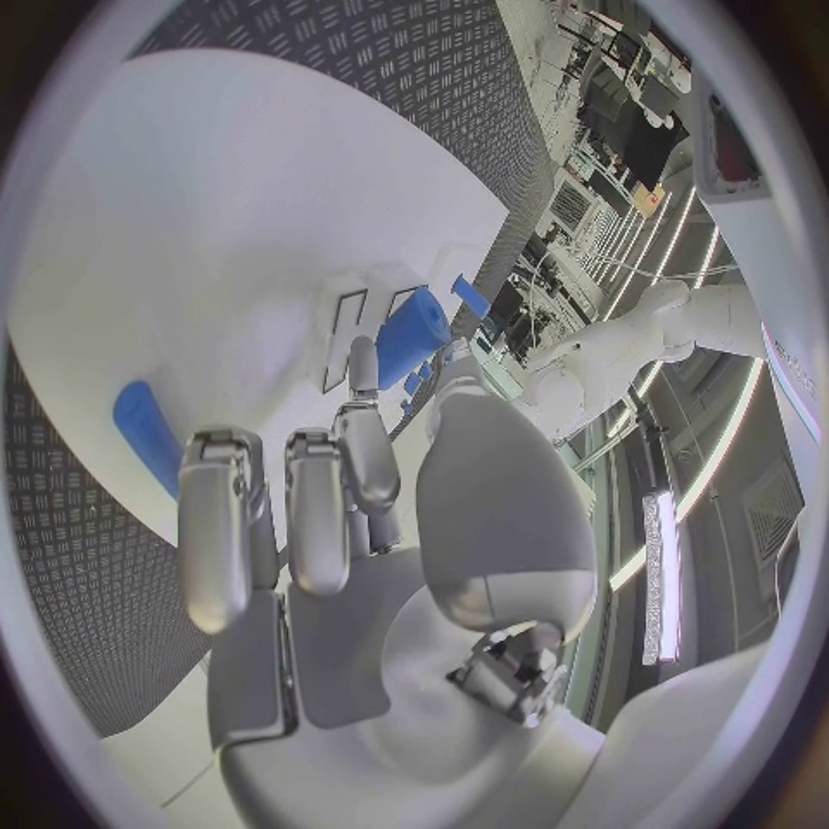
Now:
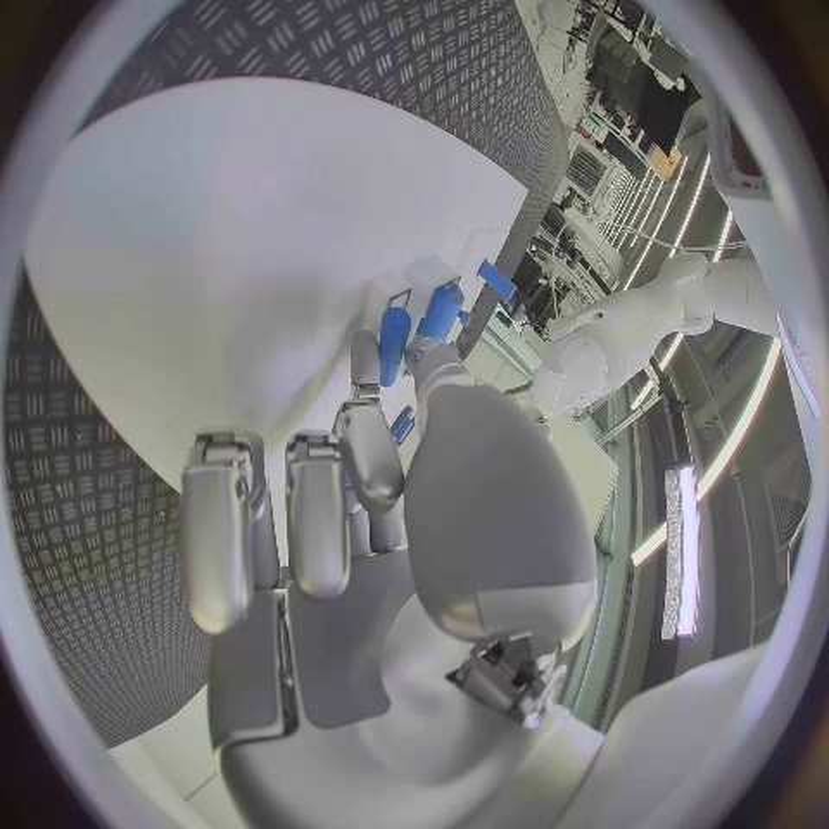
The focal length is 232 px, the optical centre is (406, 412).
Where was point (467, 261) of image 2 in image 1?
[439, 274]
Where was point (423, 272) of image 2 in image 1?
[385, 274]
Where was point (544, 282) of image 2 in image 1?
[525, 311]
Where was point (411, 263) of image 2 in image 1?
[375, 265]
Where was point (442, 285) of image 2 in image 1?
[404, 292]
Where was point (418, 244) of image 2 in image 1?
[383, 245]
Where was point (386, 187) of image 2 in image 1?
[343, 176]
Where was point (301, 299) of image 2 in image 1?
[244, 286]
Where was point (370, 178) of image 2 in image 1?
[325, 164]
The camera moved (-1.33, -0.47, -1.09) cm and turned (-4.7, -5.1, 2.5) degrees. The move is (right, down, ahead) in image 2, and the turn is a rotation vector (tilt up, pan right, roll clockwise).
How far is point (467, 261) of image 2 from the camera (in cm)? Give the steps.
Match in image 1: (439, 274)
Lens distortion: too large to triangulate
Depth: about 20.0 cm
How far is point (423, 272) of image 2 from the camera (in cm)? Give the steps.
Match in image 1: (385, 274)
Lens distortion: too large to triangulate
Depth: about 13.1 cm
